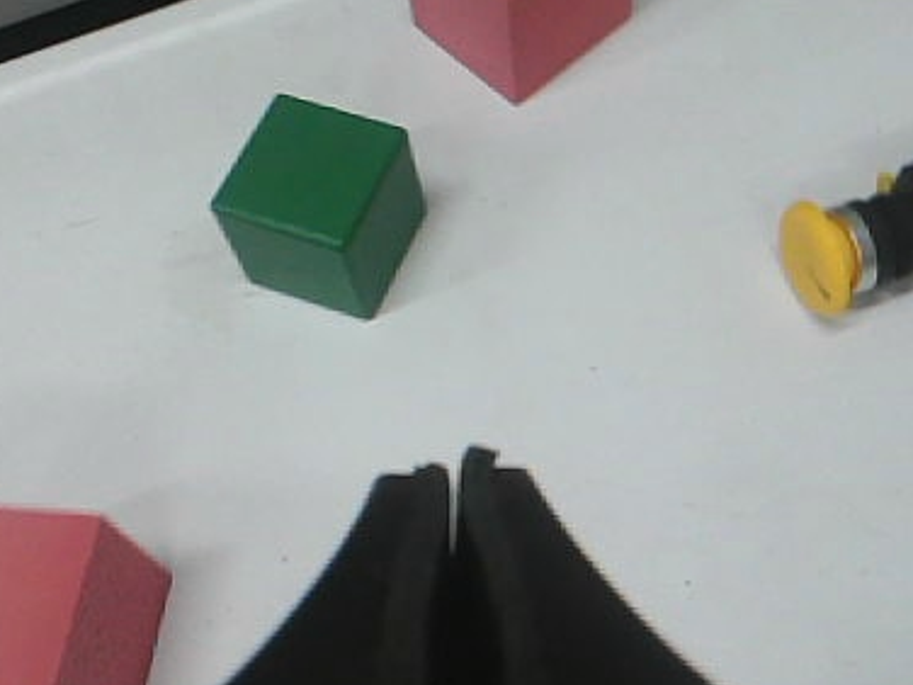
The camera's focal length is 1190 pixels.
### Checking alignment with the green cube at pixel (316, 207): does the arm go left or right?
left

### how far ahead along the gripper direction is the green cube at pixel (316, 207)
25.1 centimetres

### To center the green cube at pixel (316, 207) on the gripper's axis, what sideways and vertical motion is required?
left 3.7 centimetres, then down 3.5 centimetres

